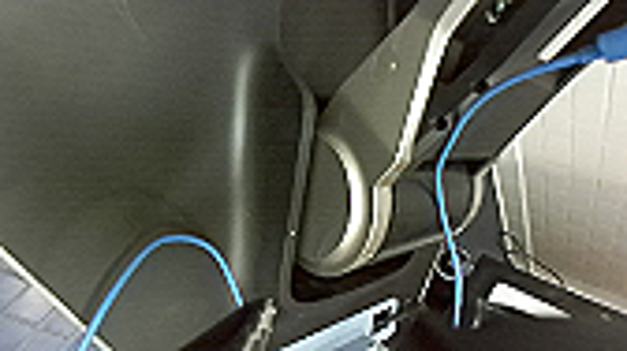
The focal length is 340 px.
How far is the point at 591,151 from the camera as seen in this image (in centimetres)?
108.2

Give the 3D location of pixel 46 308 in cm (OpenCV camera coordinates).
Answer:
(-37.9, 17.8, 48.0)

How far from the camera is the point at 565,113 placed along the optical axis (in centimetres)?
103.2

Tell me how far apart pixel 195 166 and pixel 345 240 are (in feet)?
0.381

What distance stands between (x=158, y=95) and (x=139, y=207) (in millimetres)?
72

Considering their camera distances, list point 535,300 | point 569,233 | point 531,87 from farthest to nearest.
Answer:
point 569,233 → point 535,300 → point 531,87

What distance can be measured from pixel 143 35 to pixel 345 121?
0.452 ft

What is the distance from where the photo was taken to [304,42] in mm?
319

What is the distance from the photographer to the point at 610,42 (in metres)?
0.132

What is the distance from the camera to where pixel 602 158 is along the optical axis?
3.533ft

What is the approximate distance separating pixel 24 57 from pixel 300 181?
17.0 centimetres

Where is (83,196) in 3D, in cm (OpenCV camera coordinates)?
(-13.0, 0.6, 19.3)

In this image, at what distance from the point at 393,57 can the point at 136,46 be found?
0.157m

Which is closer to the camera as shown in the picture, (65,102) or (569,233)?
(65,102)

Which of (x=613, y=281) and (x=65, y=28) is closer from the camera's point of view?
(x=65, y=28)

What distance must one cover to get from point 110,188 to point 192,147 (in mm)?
56

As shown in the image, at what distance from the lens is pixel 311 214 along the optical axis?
0.258 metres

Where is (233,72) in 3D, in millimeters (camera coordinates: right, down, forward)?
(-54, -81, 240)

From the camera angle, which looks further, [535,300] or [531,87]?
[535,300]

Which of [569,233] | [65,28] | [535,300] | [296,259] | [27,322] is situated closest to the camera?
[65,28]

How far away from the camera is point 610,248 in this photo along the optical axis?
4.541 feet

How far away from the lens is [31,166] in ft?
0.576

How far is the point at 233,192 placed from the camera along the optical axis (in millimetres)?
253
